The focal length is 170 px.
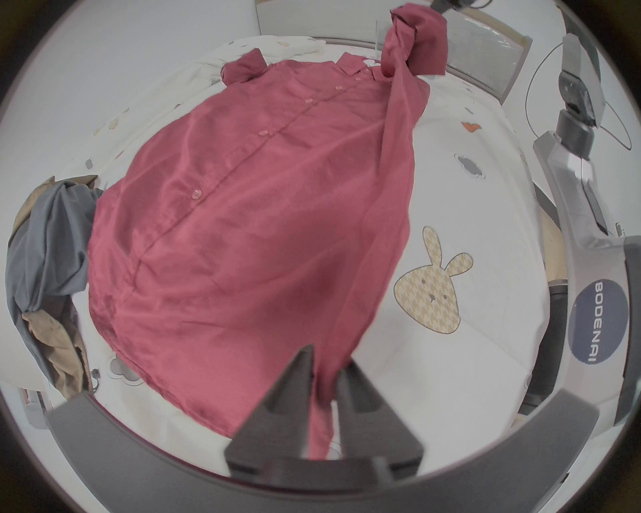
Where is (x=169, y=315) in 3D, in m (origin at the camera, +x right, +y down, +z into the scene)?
(-0.121, 0.047, 0.107)

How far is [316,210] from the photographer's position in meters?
0.131

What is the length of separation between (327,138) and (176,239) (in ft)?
0.599

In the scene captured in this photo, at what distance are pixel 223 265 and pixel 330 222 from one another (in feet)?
0.286

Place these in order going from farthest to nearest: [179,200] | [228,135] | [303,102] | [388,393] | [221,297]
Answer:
1. [303,102]
2. [228,135]
3. [179,200]
4. [221,297]
5. [388,393]

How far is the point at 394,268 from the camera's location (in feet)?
0.399

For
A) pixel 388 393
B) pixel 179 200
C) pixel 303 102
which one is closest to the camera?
pixel 388 393

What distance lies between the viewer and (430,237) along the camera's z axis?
131mm

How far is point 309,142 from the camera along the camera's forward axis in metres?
0.165

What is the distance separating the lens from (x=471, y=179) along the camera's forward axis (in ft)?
0.520

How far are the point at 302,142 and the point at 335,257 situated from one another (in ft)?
0.443

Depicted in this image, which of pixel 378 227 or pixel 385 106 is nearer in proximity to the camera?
pixel 378 227

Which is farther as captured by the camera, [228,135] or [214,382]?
[228,135]

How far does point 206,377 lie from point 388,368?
128 millimetres

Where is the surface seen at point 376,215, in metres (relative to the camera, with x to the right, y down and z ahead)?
(0.044, -0.032, 0.131)

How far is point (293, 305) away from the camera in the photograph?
4.38 inches

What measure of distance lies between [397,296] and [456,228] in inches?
3.64

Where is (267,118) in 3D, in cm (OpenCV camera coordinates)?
(-7.2, -18.8, 19.1)

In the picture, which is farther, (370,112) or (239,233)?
(370,112)

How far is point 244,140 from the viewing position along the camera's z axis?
0.576ft

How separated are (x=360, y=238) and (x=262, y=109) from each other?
249 mm

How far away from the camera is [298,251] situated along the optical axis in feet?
0.405

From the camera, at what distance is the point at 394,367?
0.098 meters
